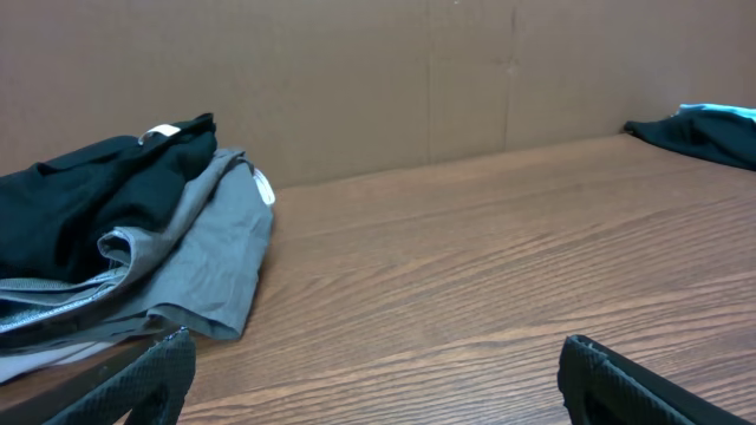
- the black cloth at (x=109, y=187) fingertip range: 29.3 centimetres.
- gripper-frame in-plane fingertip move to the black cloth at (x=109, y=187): Left by 20.9 centimetres; down by 3.9 centimetres.
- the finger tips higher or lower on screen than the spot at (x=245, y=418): Higher.
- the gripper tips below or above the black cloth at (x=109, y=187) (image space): Below.
